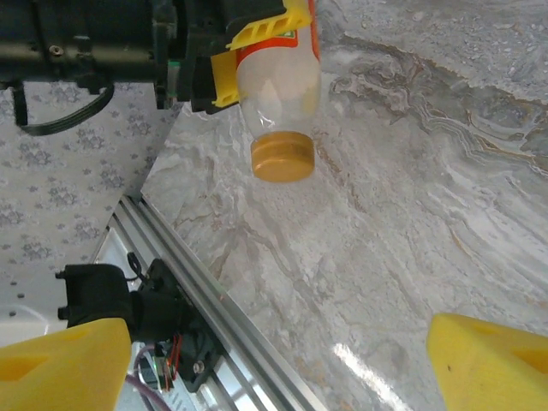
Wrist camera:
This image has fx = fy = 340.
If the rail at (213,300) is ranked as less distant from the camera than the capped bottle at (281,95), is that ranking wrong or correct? Wrong
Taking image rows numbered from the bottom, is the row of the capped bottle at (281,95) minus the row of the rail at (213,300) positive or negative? Positive
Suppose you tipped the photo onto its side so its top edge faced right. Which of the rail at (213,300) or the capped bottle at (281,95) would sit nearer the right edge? The capped bottle
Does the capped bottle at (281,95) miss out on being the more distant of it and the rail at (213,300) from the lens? Yes
